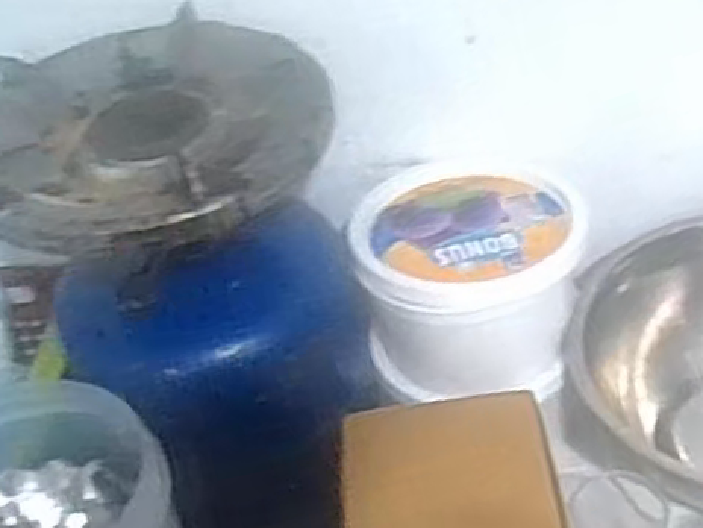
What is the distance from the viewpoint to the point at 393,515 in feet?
2.091

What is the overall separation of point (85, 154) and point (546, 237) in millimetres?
309

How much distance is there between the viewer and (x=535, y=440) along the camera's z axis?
656 mm

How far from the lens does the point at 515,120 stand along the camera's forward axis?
2.475ft

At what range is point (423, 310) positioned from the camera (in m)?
0.669

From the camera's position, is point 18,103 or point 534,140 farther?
point 534,140

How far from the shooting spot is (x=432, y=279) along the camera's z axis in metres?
0.671

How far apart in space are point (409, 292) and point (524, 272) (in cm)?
8.1

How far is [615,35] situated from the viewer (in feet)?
2.395

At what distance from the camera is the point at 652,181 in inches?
30.58

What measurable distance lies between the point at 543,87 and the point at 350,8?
15.2 centimetres

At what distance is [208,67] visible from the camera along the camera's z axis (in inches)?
26.14

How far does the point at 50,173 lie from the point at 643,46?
1.429 feet

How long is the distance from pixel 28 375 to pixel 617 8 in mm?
494

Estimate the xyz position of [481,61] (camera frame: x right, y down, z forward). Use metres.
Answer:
(0.100, -0.150, 0.738)

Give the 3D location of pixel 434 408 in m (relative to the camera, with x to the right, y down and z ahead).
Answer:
(0.058, 0.099, 0.663)

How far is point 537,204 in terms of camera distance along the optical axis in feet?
2.408

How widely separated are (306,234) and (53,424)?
20.8 centimetres

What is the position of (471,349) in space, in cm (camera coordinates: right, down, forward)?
(9.6, 6.7, 75.4)
